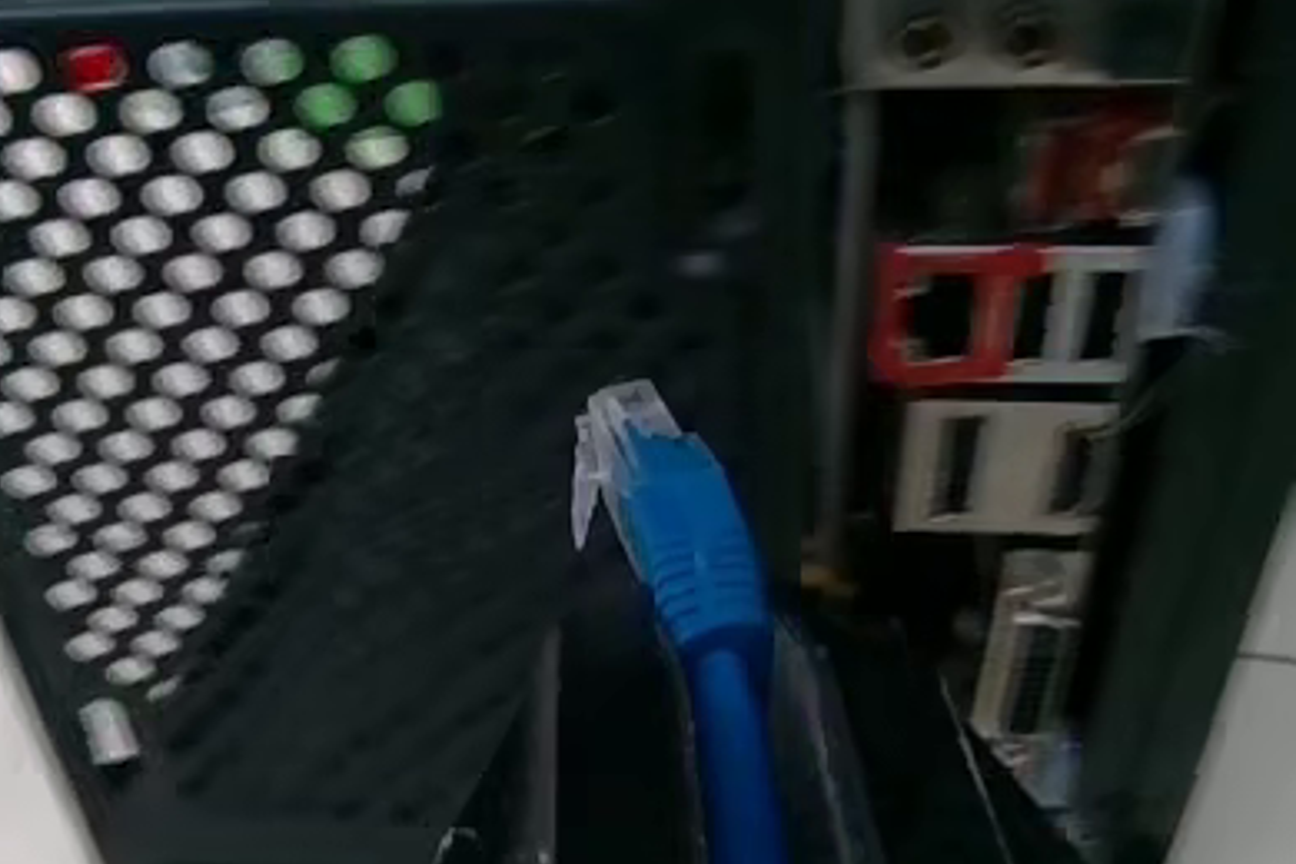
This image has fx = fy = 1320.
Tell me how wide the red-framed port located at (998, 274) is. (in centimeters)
1.7
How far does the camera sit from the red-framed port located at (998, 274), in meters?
0.155
